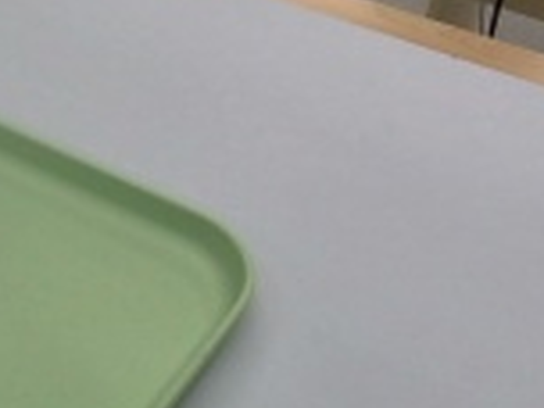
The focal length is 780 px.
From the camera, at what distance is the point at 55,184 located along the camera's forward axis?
0.920ft

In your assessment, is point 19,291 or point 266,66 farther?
point 266,66

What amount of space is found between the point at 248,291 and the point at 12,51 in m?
0.20

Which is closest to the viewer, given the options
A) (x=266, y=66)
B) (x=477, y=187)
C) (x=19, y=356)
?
(x=19, y=356)

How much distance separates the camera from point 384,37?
45.3 cm

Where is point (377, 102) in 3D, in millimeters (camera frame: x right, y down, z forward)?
(51, -50, 385)

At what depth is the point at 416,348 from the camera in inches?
9.92

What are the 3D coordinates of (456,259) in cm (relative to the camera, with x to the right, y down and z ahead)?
(6.7, 2.0, 29.3)

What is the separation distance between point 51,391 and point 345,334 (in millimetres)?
93

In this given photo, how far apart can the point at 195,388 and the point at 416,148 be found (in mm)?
174

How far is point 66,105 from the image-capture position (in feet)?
1.10

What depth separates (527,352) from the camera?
258 millimetres

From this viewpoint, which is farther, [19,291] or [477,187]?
[477,187]

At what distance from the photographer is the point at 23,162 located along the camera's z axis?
286 mm

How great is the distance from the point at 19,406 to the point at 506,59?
0.40 m

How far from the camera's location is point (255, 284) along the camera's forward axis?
26.5 centimetres

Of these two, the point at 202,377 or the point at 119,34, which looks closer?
the point at 202,377

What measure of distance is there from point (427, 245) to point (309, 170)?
0.195 ft

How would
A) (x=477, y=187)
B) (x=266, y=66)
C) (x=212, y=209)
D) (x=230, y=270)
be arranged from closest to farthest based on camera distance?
1. (x=230, y=270)
2. (x=212, y=209)
3. (x=477, y=187)
4. (x=266, y=66)

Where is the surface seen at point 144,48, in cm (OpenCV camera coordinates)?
(-6.6, -8.0, 39.4)

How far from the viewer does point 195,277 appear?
0.26 m

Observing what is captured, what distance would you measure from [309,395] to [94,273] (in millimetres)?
78

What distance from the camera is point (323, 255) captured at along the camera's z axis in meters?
0.28
